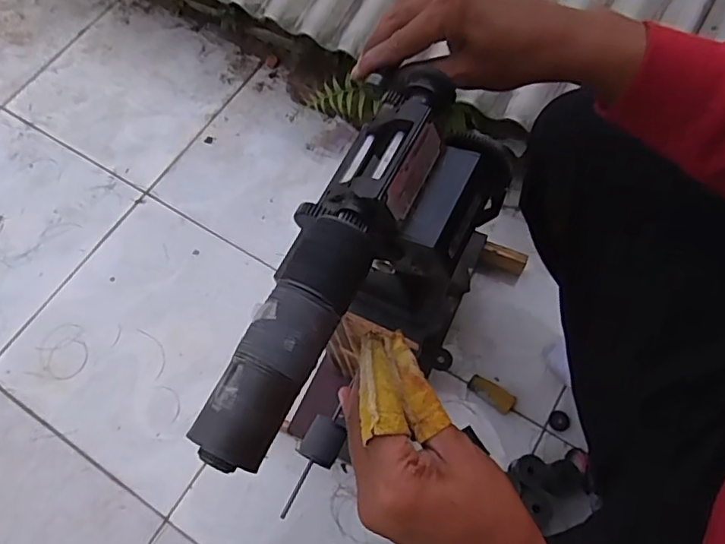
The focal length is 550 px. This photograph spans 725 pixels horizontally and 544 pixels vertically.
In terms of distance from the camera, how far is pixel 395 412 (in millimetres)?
318

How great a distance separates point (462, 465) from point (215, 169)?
846 mm

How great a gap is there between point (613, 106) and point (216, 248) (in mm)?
704

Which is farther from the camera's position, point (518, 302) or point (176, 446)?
point (518, 302)

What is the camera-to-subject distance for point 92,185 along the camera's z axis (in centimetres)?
102.1

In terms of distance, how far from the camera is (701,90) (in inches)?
15.55

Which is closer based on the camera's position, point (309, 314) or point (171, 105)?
point (309, 314)

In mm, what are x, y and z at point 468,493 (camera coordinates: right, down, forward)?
(60, 126, 309)

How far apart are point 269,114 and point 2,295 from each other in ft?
1.883

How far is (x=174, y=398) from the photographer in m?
0.856

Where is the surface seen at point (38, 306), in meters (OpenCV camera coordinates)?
(-0.550, 0.059, 0.925)

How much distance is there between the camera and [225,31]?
3.765 feet

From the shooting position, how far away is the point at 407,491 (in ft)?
0.971

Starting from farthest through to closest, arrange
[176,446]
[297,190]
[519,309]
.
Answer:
[297,190]
[519,309]
[176,446]

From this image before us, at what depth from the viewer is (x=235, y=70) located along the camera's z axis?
112.5 centimetres

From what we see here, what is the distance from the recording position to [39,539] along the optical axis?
78.1 cm

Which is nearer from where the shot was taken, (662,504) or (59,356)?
(662,504)

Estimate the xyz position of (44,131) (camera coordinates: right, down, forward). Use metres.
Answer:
(-0.628, -0.276, 1.077)

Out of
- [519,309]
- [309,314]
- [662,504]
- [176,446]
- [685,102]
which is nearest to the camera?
[309,314]

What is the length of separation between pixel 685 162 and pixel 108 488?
83.6 centimetres

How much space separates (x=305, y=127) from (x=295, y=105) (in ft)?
0.162

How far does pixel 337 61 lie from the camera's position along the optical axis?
1.012 m

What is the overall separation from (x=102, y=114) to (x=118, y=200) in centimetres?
20.7
